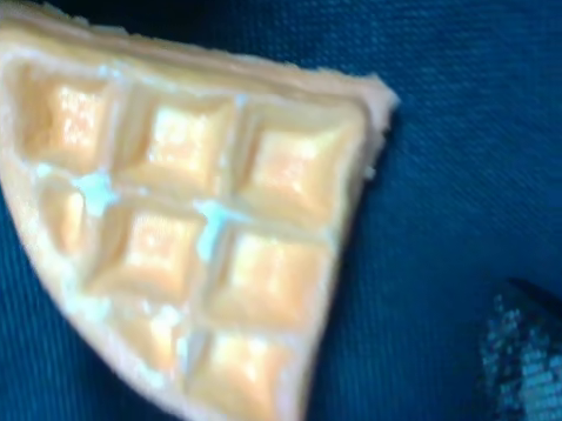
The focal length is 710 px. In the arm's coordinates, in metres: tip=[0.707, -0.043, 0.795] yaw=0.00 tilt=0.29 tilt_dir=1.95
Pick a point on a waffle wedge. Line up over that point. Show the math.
Waffle wedge: at (184, 258)
Spot straight below the gripper: (212, 286)
Offset right in the picture ≈ -0.006 m
Offset up in the picture ≈ 0.005 m
Picture right, in the arm's axes = (cos(yaw), sin(yaw)) = (cos(0.00), sin(0.00)) = (1.000, 0.000)
Picture up, in the arm's axes = (-sin(yaw), cos(yaw)) = (0.000, 1.000)
Move = offset right * picture right + offset up * picture up = -0.006 * (1.000, 0.000) + 0.005 * (0.000, 1.000) = (-0.006, 0.005) m
Goal = tip + move = (0.707, -0.043) + (-0.006, 0.005) = (0.701, -0.038) m
Distance to move = sqrt((-0.006)^2 + 0.005^2) = 0.008 m
Lined up to begin with (within 0.02 m)? 0.008 < 0.02, so yes
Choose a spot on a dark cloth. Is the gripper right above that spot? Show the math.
Dark cloth: at (472, 22)
Spot straight below the gripper: (212, 286)
Offset right in the picture ≈ 0.056 m
Offset up in the picture ≈ 0.053 m
Picture right, in the arm's axes = (cos(yaw), sin(yaw)) = (cos(0.00), sin(0.00)) = (1.000, 0.000)
Picture up, in the arm's axes = (-sin(yaw), cos(yaw)) = (0.000, 1.000)
Move = offset right * picture right + offset up * picture up = 0.056 * (1.000, 0.000) + 0.053 * (0.000, 1.000) = (0.056, 0.053) m
Goal = tip + move = (0.707, -0.043) + (0.056, 0.053) = (0.763, 0.010) m
Distance to move = sqrt(0.056^2 + 0.053^2) = 0.077 m
Lined up (within 0.02 m)? 0.077 >= 0.02, so no
